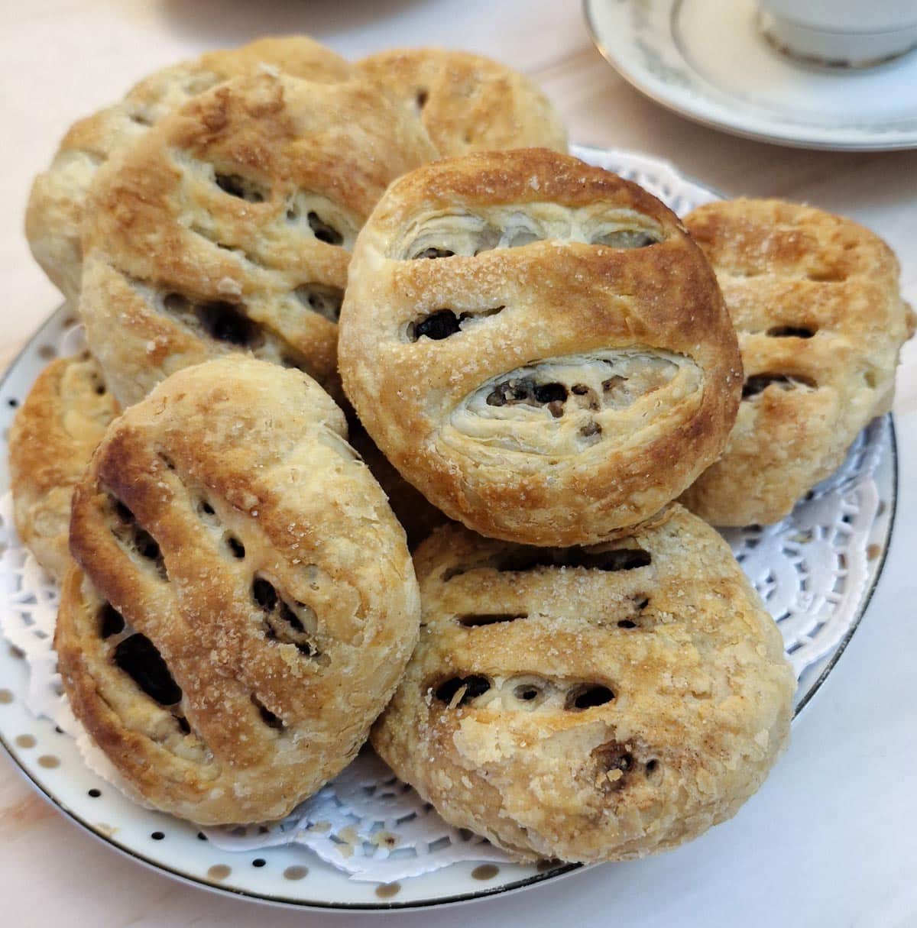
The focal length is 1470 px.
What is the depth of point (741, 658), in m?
0.30
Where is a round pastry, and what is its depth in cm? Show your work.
Position in the image: (233, 595)
Opposite edges: (225, 821), (237, 357)
Size in pixels = √((237 − 225)² + (821 − 357)²) = 464 px
Real size ≈ 9.2 cm
Depth = focal length × real size / size in pixels = 1470 × 9.2 / 464 = 29.1 cm
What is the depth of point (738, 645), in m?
0.30
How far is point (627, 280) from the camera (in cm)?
30.5
